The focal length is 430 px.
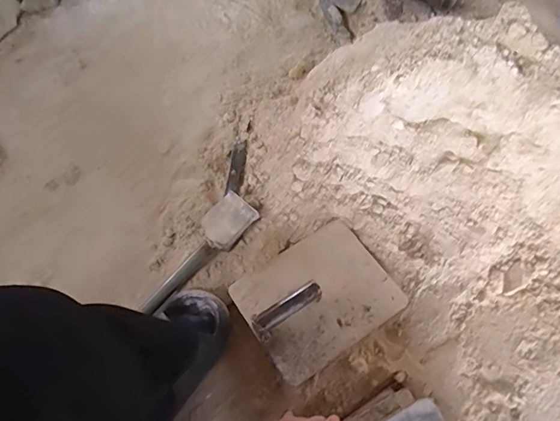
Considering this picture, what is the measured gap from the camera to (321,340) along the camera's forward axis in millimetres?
582

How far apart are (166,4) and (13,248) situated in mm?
535

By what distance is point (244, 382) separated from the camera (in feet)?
1.967

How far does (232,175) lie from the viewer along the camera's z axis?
69.0 cm

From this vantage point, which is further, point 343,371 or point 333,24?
point 333,24

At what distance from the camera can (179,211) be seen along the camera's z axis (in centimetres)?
68.9

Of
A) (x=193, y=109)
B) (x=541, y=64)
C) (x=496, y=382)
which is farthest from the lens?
(x=193, y=109)

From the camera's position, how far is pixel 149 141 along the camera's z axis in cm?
74.5

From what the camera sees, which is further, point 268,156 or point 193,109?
point 193,109

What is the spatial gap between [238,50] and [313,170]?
319mm

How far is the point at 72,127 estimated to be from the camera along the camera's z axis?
753mm

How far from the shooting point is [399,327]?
0.606 metres

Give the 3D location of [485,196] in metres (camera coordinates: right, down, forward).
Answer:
(0.295, -0.020, 0.612)

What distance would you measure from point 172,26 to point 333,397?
28.05 inches

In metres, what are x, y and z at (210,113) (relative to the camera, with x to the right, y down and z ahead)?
(-0.123, -0.172, 0.753)

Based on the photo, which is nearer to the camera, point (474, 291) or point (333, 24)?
point (474, 291)

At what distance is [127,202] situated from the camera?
2.310ft

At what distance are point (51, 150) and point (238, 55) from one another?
0.375m

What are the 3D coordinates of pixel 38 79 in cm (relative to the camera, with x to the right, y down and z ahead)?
(-44.9, -24.3, 79.1)

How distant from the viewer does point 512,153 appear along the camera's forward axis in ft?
1.887

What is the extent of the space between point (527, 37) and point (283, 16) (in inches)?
17.95

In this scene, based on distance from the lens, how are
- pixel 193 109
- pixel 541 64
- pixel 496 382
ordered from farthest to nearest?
pixel 193 109 > pixel 496 382 > pixel 541 64

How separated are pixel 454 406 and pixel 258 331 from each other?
0.892ft
